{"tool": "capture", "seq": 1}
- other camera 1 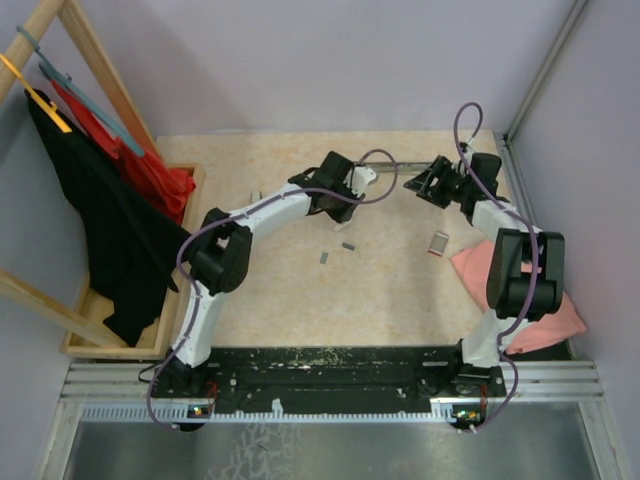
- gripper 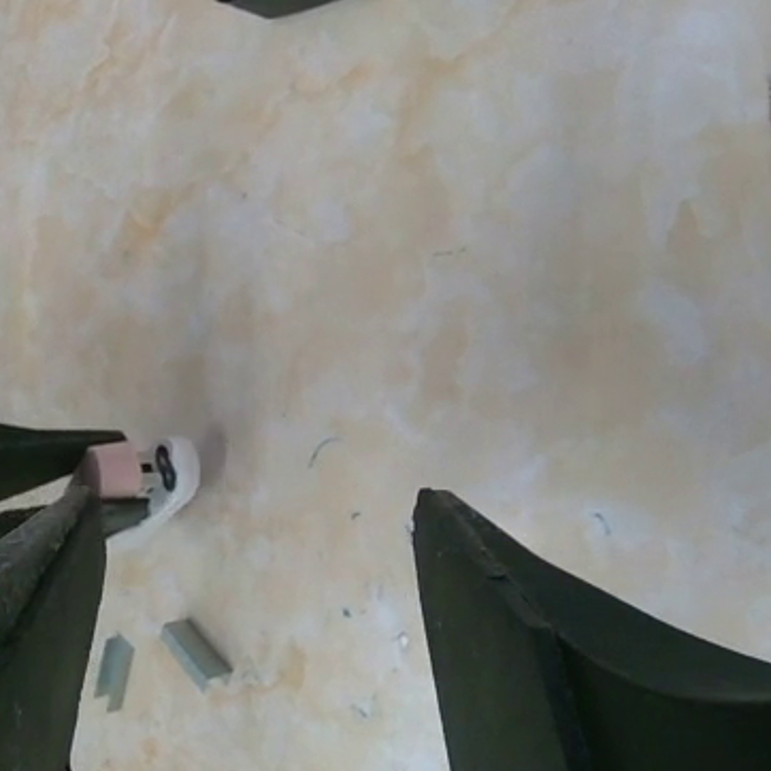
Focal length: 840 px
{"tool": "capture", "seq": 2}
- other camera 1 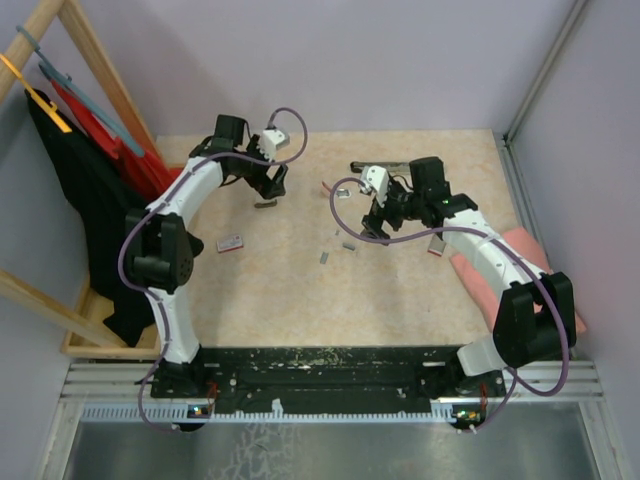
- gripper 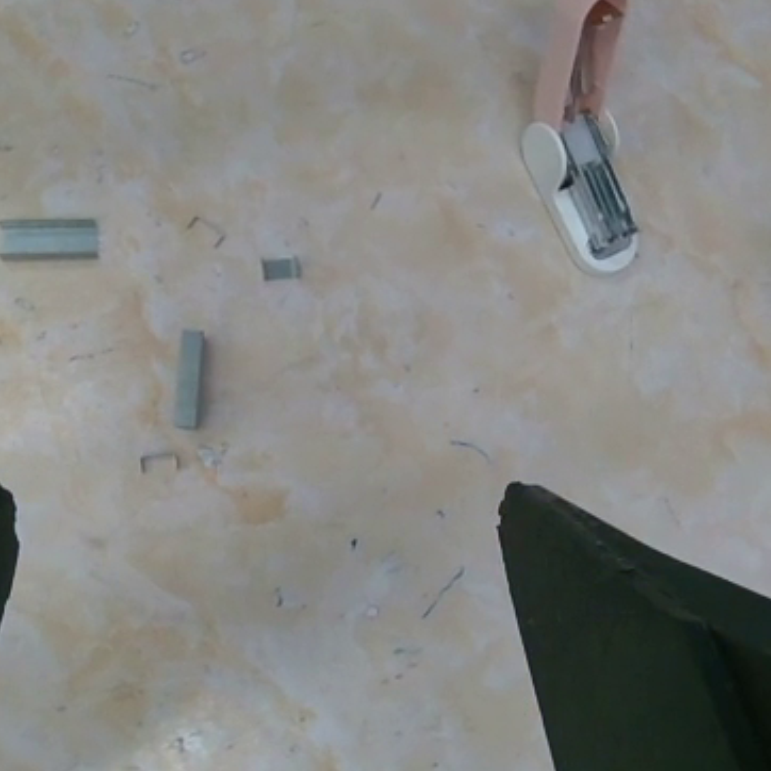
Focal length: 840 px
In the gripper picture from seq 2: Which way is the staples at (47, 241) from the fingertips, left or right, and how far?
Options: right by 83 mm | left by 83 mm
left by 83 mm

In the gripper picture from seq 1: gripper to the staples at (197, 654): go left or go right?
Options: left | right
left

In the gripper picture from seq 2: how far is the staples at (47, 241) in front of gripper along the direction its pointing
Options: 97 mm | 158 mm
158 mm

